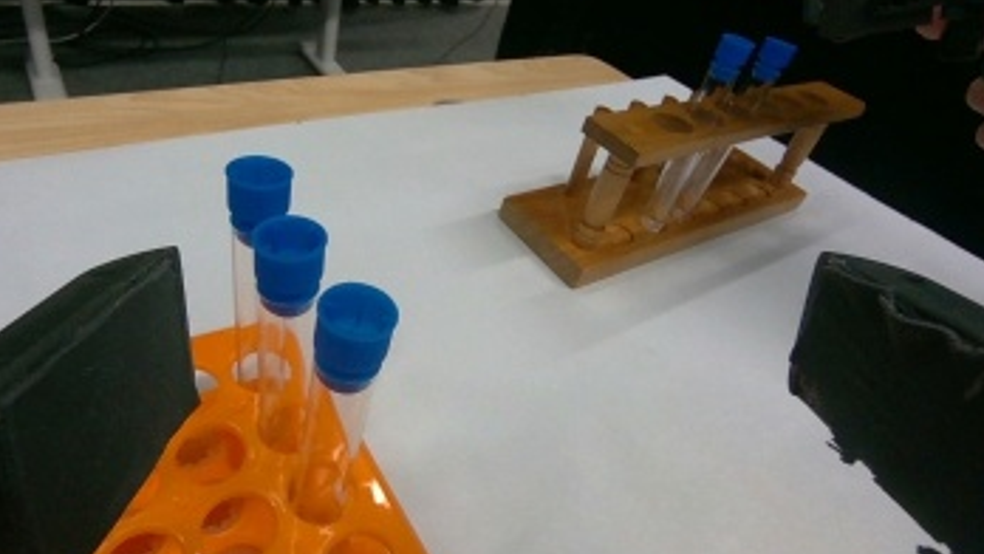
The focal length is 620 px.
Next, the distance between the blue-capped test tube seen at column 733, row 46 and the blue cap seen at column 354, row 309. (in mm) 269 millimeters.
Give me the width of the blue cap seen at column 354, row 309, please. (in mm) 15 millimeters.
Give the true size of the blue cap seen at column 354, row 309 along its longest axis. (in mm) 23 millimeters.
